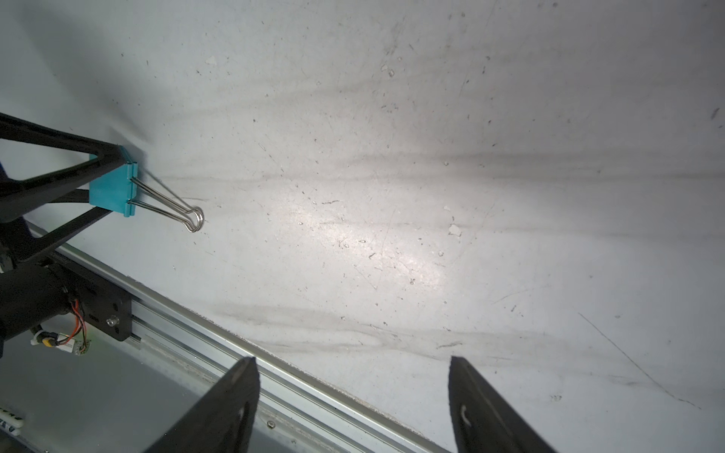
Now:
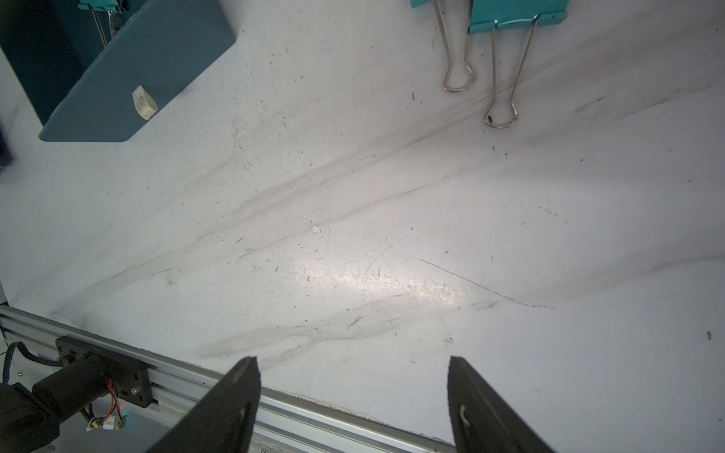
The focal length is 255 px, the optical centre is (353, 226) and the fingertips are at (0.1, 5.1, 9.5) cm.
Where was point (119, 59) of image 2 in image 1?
out of view
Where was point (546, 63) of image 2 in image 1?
out of view
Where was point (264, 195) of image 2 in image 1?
[397, 159]
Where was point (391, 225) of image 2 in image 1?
[565, 264]
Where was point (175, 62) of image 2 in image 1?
out of view
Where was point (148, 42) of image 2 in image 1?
out of view
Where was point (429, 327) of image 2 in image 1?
[541, 379]
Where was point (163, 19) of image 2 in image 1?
out of view
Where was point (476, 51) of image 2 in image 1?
out of view
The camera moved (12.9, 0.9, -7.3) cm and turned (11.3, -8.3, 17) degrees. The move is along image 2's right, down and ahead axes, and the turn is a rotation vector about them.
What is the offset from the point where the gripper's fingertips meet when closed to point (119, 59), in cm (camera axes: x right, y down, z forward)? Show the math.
In image 1: out of view, so can't triangulate
Estimated depth ≈ 18.5 cm
Right of the camera ≈ -17.1 cm
Down from the camera ≈ -11.4 cm
Offset = (right, down, depth) − fingertips = (-17.1, -11.4, 18.5) − (0.1, 5.1, 9.5) = (-17.2, -16.5, 9.0) cm
Between the fingers? no
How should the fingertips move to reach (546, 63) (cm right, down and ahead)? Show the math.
In image 1: out of view, so can't triangulate
Estimated depth ≈ 15.8 cm
Right of the camera ≈ 12.0 cm
Down from the camera ≈ -9.5 cm
Offset = (right, down, depth) − fingertips = (12.0, -9.5, 15.8) − (0.1, 5.1, 9.5) = (11.9, -14.6, 6.3) cm
Between the fingers? no
